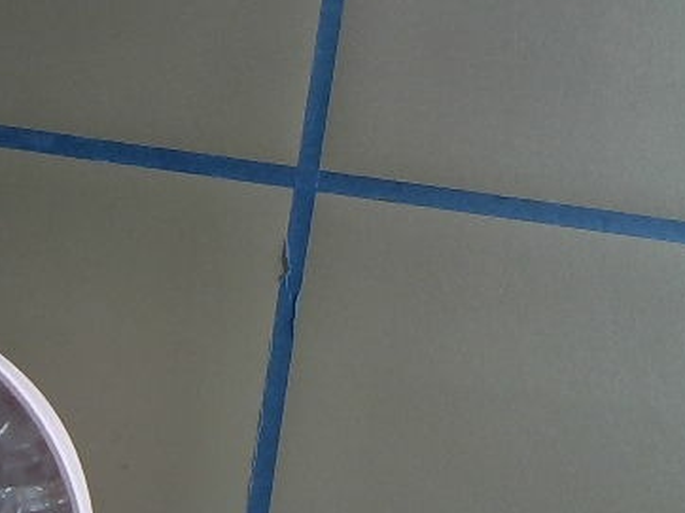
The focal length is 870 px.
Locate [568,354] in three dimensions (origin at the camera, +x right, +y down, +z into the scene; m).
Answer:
(0.103, 0.045, 0.404)

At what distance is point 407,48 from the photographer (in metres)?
0.403

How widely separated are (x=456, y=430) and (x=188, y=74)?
204mm

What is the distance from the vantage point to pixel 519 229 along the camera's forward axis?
404 mm

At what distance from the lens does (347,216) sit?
40.1 centimetres

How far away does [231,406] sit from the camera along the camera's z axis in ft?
1.305

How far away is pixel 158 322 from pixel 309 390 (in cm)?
7.5

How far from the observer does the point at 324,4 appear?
15.80 inches

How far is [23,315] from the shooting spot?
1.295 ft

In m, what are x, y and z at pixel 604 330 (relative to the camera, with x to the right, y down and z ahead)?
(0.120, 0.034, 0.405)

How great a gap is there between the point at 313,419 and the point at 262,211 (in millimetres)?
97

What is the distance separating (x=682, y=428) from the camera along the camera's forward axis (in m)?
0.406

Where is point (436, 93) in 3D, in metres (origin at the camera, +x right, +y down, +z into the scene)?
(0.043, -0.075, 0.403)

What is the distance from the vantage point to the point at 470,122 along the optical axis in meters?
0.403

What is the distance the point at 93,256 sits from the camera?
0.396m

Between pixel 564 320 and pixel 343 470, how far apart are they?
122 mm

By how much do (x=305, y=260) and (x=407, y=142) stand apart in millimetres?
72

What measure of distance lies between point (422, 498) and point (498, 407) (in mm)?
53
